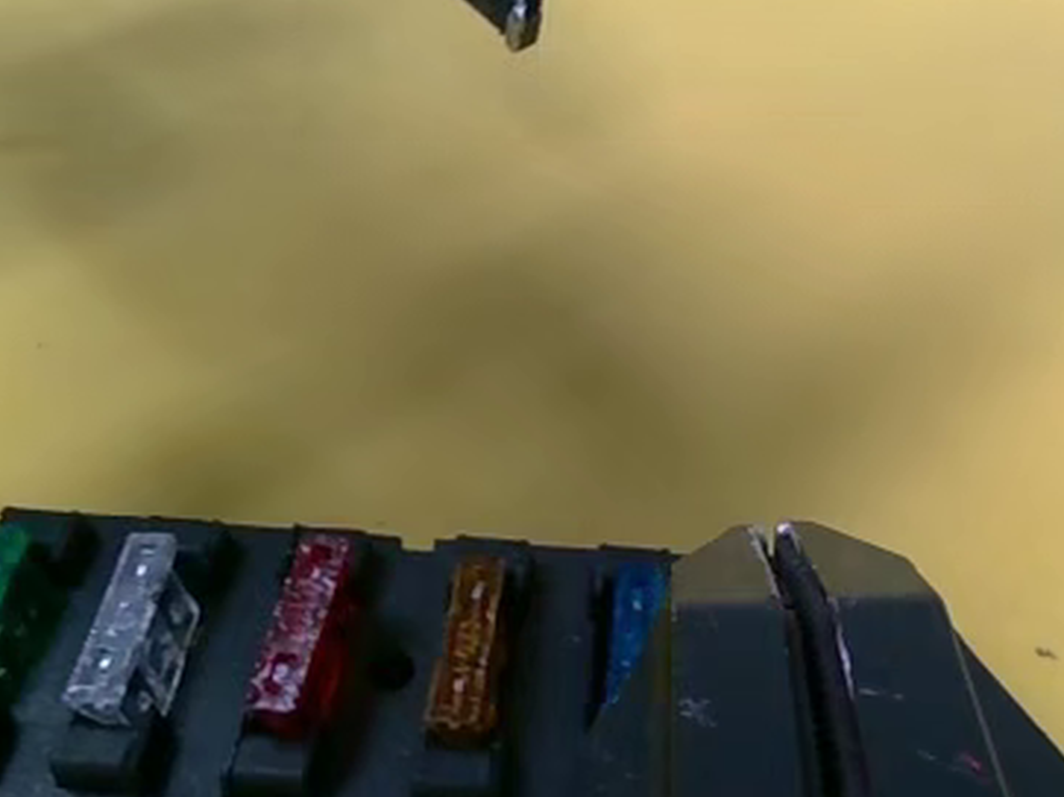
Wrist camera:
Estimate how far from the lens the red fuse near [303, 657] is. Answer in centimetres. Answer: Approximately 11.3cm.
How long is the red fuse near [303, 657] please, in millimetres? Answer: Approximately 22mm.
